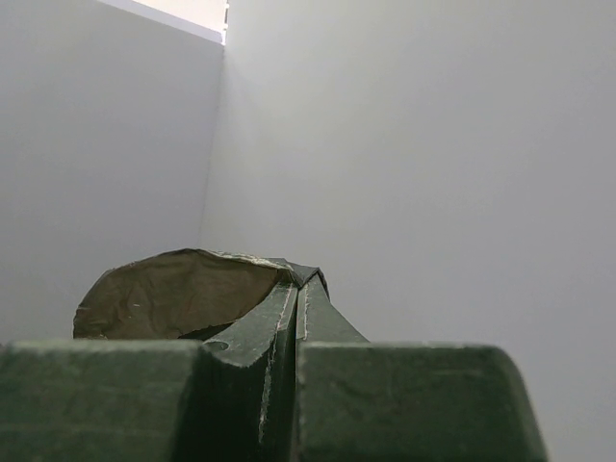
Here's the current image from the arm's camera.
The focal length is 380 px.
Q1. Find the depth of point <448, 152>. Report lengths in m. Answer in a sentence.
A1. The distance from the camera to point <448, 152> comes out to 0.475 m.

Q2. Checking: how far is point <147, 106> from my camera right now? Report lengths in m. Answer in a sentence.
A2. Seen from the camera, point <147, 106> lies at a depth of 0.828 m.

Q3. Camera-wise, point <531, 283> or point <42, 68>, which is closer? Answer in a sentence.
A3. Comparing point <531, 283> and point <42, 68>, the smaller distance from the camera belongs to point <531, 283>.

Q4. How far away does point <585, 166> sit from the point where this was shot? Report lengths in m. Answer in a sentence.
A4. The distance from the camera to point <585, 166> comes out to 0.355 m.

Q5. Answer this for the image: point <332, 172> closer to the camera than point <252, 323>? Return a boolean.
A5. false

